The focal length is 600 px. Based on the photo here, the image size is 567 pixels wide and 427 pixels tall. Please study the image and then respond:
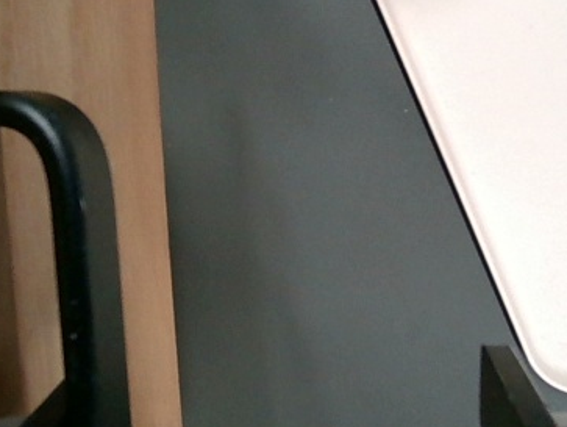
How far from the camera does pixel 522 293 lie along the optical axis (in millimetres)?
365

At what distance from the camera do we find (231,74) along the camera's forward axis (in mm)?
385

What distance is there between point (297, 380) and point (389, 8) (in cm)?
24.9

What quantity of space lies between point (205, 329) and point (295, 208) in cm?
10.7

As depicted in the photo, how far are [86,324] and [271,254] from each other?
0.279 metres

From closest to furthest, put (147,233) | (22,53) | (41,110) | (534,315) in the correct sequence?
(41,110)
(22,53)
(147,233)
(534,315)

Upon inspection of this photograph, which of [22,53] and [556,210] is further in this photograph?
[556,210]

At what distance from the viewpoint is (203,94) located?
15.45 inches

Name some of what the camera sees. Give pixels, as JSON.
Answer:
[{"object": "black wire handle", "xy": [80, 241]}]

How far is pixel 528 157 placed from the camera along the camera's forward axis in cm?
34.7

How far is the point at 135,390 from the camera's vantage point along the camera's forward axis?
20.6cm

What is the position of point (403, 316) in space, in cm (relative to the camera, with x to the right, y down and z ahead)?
(7.7, 6.5, 38.8)

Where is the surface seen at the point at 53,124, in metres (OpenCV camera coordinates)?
(-0.046, -0.018, 0.125)

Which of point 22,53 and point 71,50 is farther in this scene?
point 71,50

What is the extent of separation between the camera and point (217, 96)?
0.390 meters

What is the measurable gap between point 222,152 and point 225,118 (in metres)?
0.023

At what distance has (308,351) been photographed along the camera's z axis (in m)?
0.409

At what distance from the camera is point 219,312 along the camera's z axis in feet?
1.379
